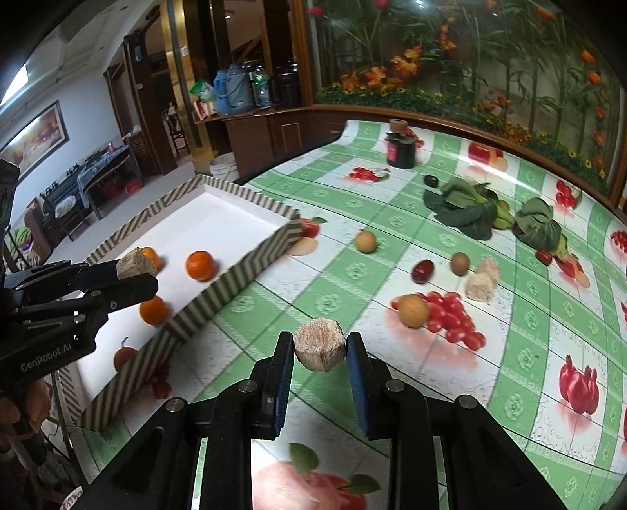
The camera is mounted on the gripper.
> Compare the kiwi located at 459,263 with the spot at pixel 380,370: which one is closer to the camera?
The spot at pixel 380,370
> Compare the tray located at 234,270 with the dark jar located at 400,149: which one is closer to the camera?
The tray
> Compare the red date located at 422,270 with the spot at pixel 375,170: which one is closer to the camera?
The red date located at 422,270
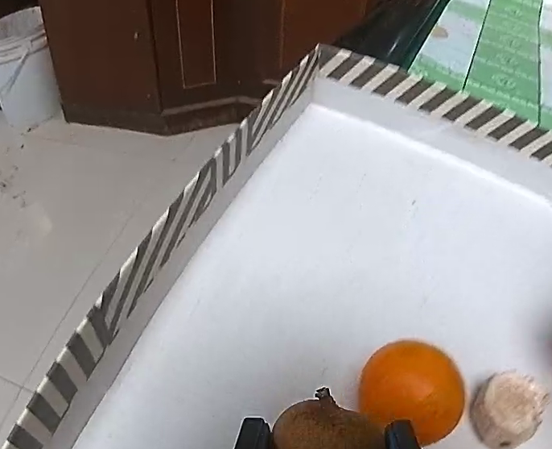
> Compare the spot at pixel 245,158 with the pale chunk located at 508,410: which one is closer to the camera?
The pale chunk located at 508,410
> Compare the spot at pixel 550,59 with the white tray located at 396,195: which one is closer to the camera?
The white tray located at 396,195
> Compare the spot at pixel 181,125 with the spot at pixel 377,263: which one is closer to the camera?
The spot at pixel 377,263
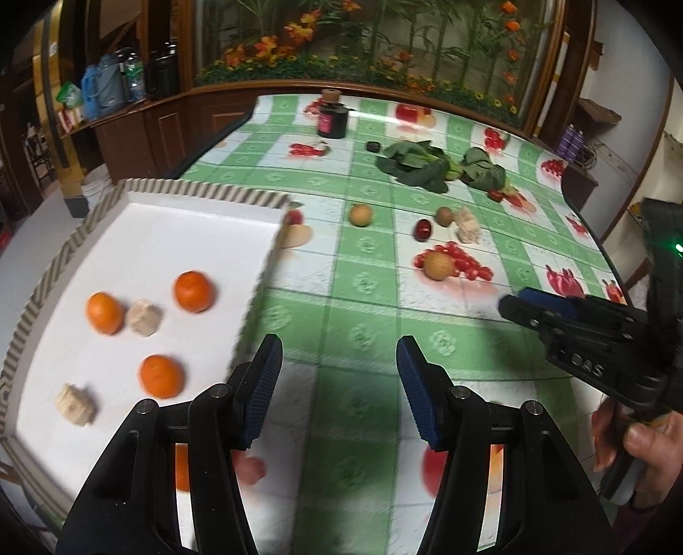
> Compare the spot at pixel 145,154 with the spot at pixel 457,339: which one is closer to the camera?
The spot at pixel 457,339
> Compare the white tray located at 141,239 with the spot at pixel 451,409: which one is closer to the camera?
The spot at pixel 451,409
> Compare the spot at pixel 243,66 with the brown round fruit located at 438,265: which one is closer to the camera?
The brown round fruit located at 438,265
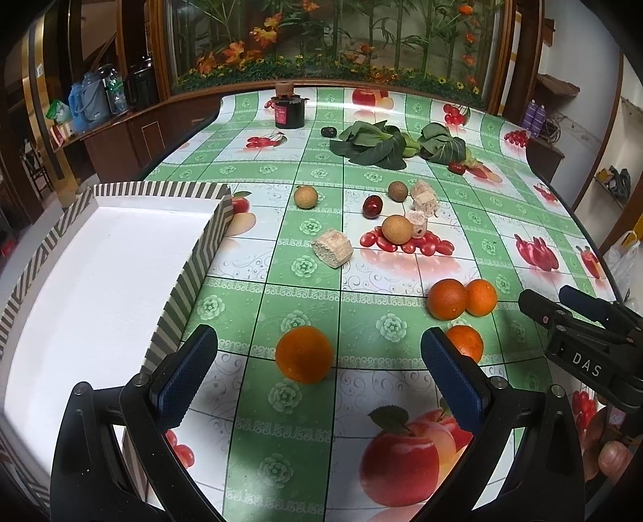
> Compare the spot at pixel 173,208 with the spot at pixel 214,327: which one is closer to the camera?
The spot at pixel 214,327
> Compare the spot at pixel 173,319 with the spot at pixel 357,185: which one is closer to the camera?
The spot at pixel 173,319
> Compare the dark red fruit located at 372,206 with the table located at 502,217: which one is closer to the camera?
The dark red fruit
